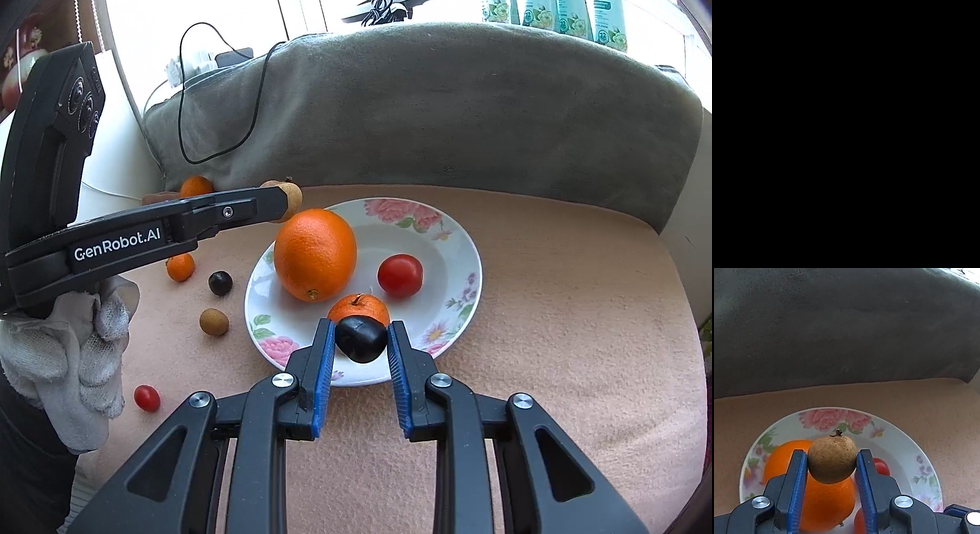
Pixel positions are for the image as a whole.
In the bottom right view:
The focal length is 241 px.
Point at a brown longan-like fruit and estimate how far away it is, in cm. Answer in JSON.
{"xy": [832, 461], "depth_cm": 11.5}
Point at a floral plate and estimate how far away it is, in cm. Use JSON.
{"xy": [915, 450], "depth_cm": 23.3}
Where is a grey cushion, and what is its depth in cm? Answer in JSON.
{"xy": [759, 311], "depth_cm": 18.9}
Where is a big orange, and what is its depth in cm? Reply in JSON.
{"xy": [825, 498], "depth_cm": 15.1}
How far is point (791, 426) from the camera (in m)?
0.230
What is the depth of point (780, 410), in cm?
26.2
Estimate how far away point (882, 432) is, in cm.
25.0
